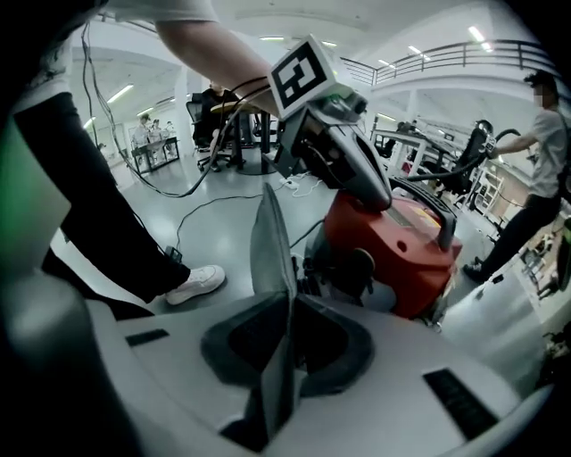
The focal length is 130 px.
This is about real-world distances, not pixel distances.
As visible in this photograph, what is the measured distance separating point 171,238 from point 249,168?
4.327 ft

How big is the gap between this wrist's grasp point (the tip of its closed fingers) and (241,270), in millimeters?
565

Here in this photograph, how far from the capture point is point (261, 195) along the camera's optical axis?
43.86 inches

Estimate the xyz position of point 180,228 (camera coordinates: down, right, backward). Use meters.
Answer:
(0.010, -0.773, -0.785)

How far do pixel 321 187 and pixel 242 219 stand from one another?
84.6cm

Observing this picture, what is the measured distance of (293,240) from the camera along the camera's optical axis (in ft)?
2.473

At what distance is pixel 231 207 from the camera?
0.972 metres

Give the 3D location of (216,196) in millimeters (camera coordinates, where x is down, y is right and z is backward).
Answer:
(-268, -667, -1095)

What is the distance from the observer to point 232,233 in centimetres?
77.1

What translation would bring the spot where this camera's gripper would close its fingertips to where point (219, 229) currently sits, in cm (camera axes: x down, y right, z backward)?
(-3.3, -44.3, -68.4)

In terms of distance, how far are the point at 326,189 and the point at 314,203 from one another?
1.063 feet

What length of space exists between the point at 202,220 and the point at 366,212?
1006mm

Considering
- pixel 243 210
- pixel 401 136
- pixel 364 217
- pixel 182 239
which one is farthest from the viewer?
pixel 401 136

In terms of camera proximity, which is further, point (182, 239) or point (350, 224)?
point (182, 239)

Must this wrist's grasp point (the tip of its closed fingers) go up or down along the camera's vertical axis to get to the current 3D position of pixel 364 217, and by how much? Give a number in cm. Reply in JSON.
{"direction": "up", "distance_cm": 6.4}

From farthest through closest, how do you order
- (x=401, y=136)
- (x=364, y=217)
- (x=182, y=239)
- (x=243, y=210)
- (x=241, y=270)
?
(x=401, y=136)
(x=243, y=210)
(x=182, y=239)
(x=241, y=270)
(x=364, y=217)

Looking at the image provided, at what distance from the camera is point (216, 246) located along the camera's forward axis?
691mm

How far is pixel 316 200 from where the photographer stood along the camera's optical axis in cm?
110.6

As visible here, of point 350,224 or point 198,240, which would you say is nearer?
point 350,224

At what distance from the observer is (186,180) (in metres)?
1.393

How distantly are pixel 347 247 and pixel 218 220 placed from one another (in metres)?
0.906

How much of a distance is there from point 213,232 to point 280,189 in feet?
2.301

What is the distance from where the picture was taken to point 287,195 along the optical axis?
1141 mm

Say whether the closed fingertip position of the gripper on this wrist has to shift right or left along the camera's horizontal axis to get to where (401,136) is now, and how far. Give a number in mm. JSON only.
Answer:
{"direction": "right", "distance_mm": 1485}

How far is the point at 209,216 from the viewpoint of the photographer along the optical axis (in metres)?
0.884

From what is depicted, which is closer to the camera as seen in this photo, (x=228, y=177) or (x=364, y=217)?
(x=364, y=217)

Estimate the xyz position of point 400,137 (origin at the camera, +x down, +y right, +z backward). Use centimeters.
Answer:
(-122.3, 148.8, -131.4)
